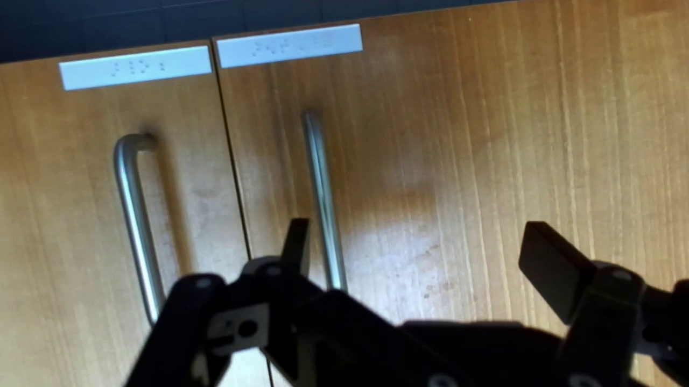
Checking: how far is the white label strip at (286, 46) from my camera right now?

21.1 centimeters

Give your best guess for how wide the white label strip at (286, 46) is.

1.5 centimeters

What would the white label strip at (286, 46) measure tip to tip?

7.7 centimeters

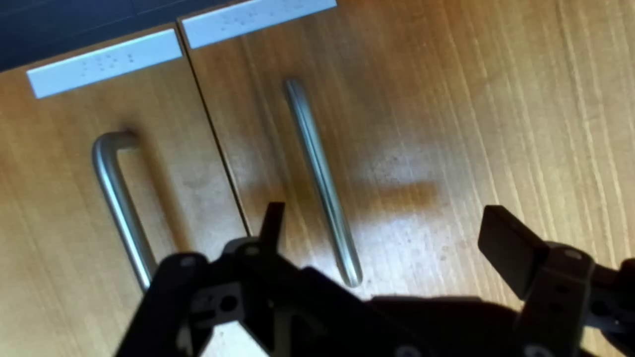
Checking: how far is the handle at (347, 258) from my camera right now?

16.4 centimeters

